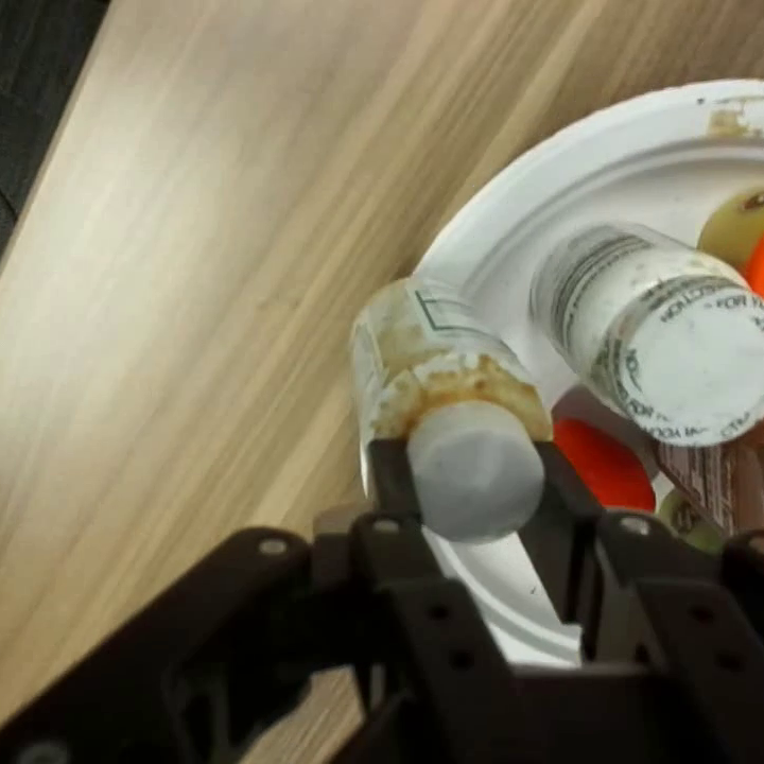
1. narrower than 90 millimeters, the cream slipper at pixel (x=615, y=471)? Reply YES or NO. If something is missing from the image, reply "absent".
absent
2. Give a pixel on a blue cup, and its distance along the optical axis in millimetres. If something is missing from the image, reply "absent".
absent
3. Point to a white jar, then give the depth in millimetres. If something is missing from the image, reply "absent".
(x=688, y=349), 179 millimeters
